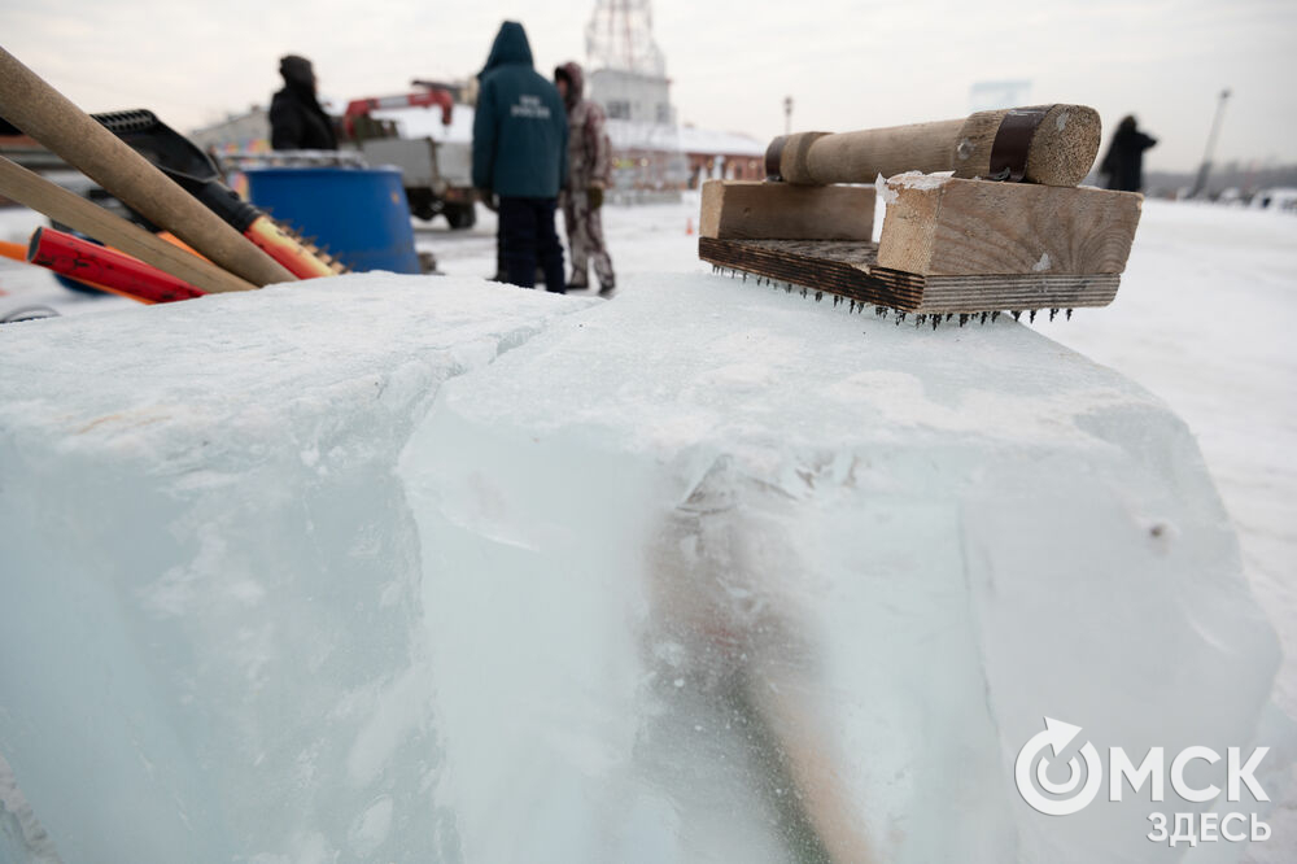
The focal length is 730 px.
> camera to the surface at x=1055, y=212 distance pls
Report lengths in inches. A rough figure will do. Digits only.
24
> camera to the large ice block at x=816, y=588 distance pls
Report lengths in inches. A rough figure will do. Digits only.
18
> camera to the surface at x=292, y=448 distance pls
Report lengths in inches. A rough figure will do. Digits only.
19
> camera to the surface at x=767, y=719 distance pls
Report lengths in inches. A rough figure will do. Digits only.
19
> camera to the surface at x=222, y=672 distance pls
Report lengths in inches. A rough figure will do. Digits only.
19
